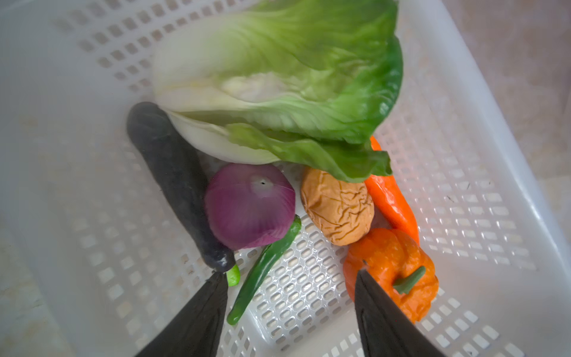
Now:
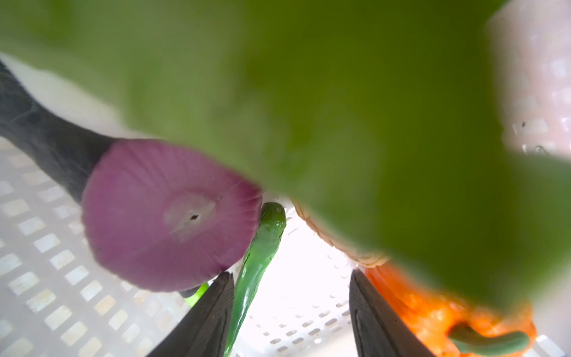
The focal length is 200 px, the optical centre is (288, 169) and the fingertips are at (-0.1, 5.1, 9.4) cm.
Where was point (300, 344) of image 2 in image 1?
[296, 334]
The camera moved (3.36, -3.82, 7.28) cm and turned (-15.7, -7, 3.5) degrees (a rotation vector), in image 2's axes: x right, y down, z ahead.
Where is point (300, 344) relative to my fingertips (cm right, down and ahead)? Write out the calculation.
Match in image 1: (296, 334)
Lens distortion: small
Corrected for the turn = (296, 334) rotated by (15.7, 7, -3.5) degrees = (325, 257)
Disparity in y = 257 − 344 = -87 px
Pixels from centre = 257 − 169 = 88 px
Depth = (focal length × move down − pixels from centre × move ahead) / disparity = (200 × (-3.82) − 88 × 7.28) / (-87) = (-764 − 640.64) / (-87) = -1404.64 / (-87) = 16.1 cm
Right of the camera ≈ 1.0 cm
Down from the camera ≈ 13.2 cm
From the fingertips = (right, down, depth) − fingertips = (1.0, 13.2, 16.1) − (-0.1, 5.1, 9.4) = (1.1, 8.1, 6.7) cm
Is that point where the fingertips would close? no
